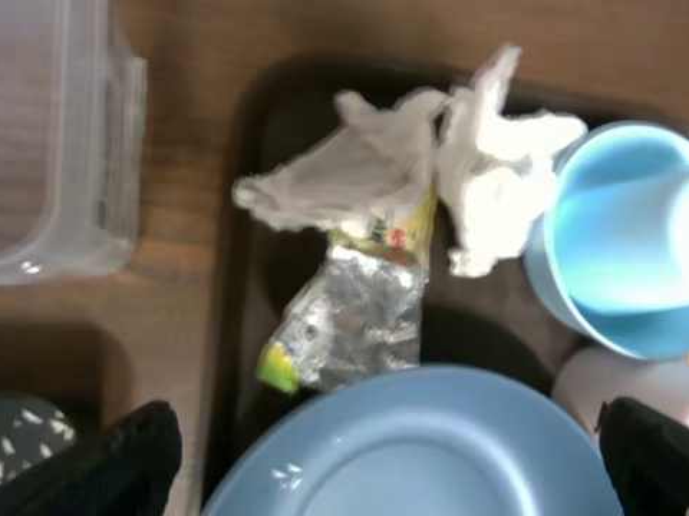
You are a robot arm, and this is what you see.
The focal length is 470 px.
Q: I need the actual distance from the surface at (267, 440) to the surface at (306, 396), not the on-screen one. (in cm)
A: 4
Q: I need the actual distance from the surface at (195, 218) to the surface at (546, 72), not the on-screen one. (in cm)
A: 22
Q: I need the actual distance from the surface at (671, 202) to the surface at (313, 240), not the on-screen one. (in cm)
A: 16
